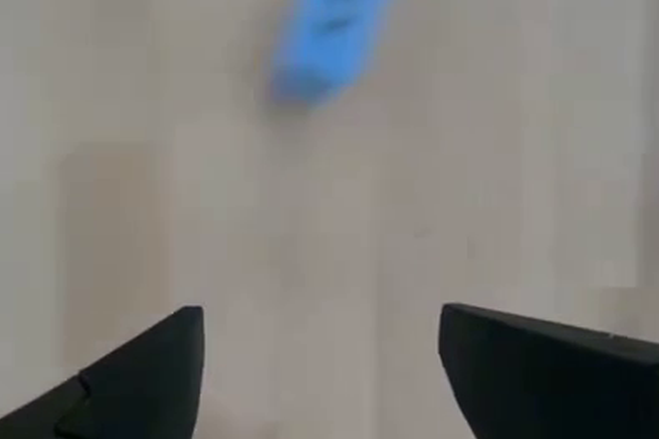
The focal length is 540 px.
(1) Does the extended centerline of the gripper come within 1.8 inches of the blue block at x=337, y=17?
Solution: no
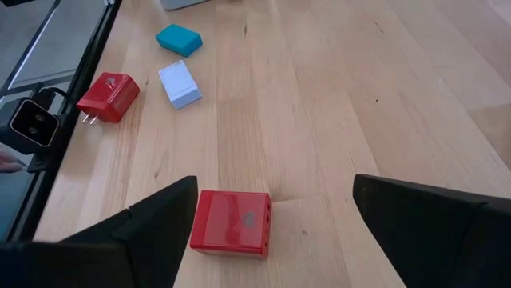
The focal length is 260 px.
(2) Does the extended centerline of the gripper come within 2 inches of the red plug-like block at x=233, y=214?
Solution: no
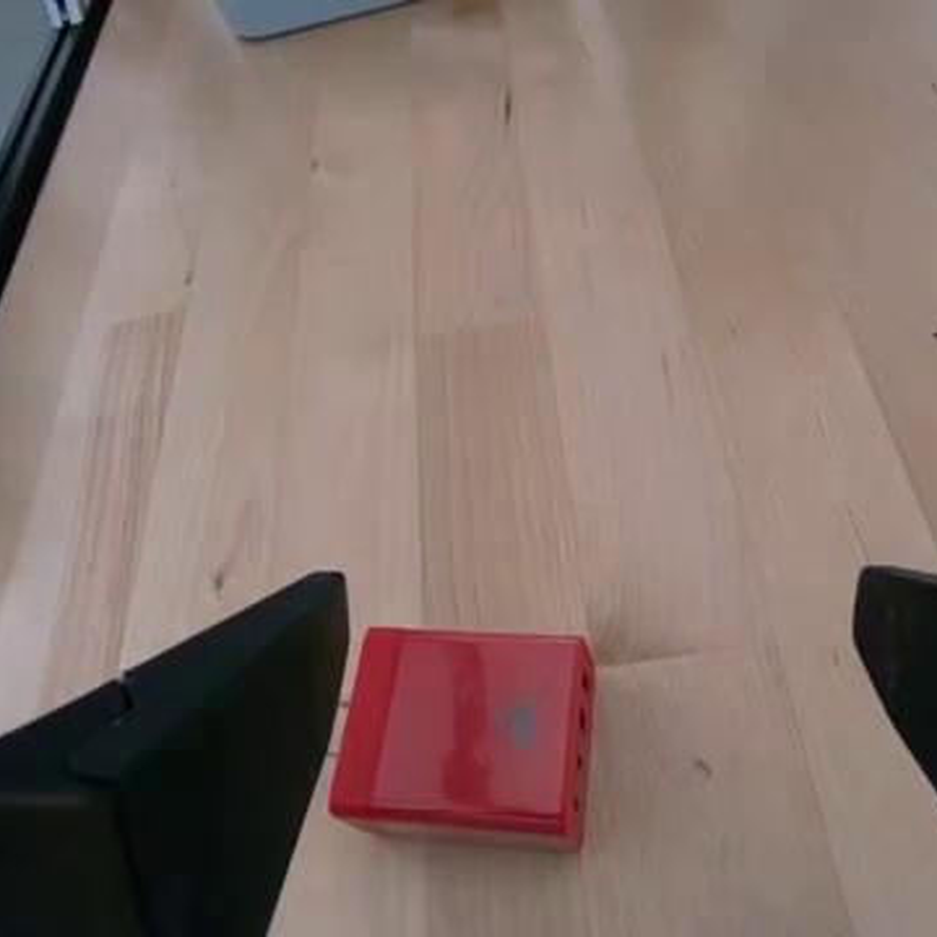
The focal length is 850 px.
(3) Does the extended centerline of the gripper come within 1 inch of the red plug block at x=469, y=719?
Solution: no
